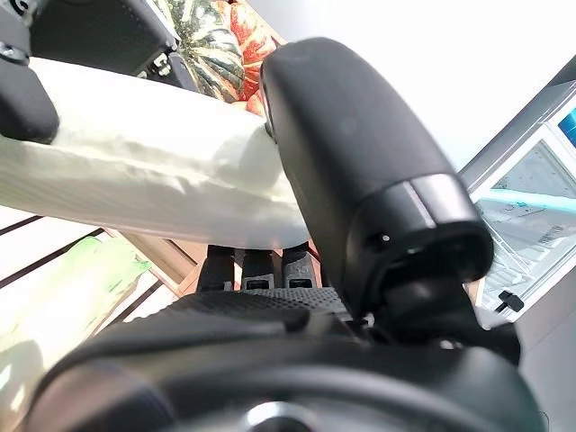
Measured from the camera, the surface at (82, 325) is 31.0 centimeters away.
A straight line from the surface at (25, 274) to the surface at (82, 325) would be 8.6 centimeters long.
The surface at (35, 348) lies at roughly 27.3 centimeters from the camera.
The z-distance from the camera to the surface at (25, 274) is 30.5 centimeters.
